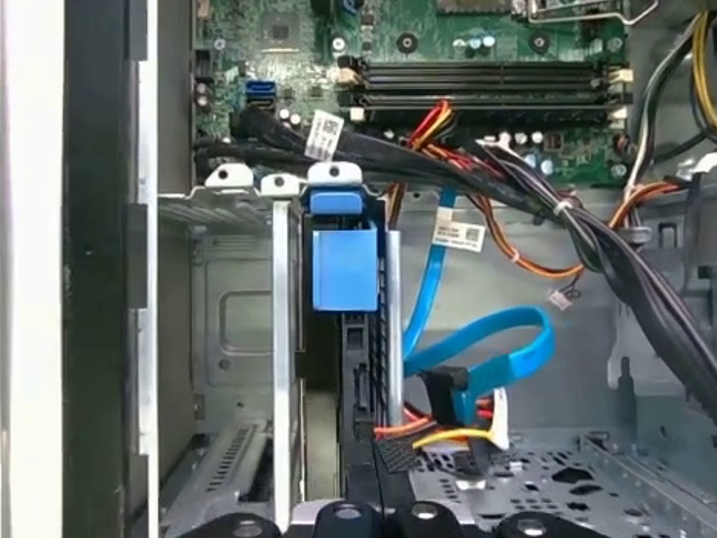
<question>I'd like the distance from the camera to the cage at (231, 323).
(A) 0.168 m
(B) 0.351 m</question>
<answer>B</answer>
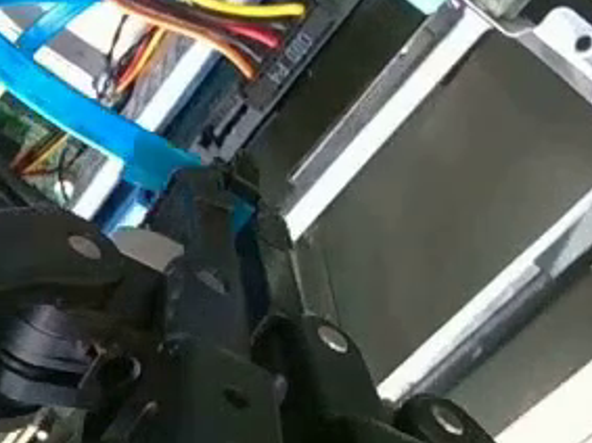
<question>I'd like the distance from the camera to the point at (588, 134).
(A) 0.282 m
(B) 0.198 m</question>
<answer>B</answer>
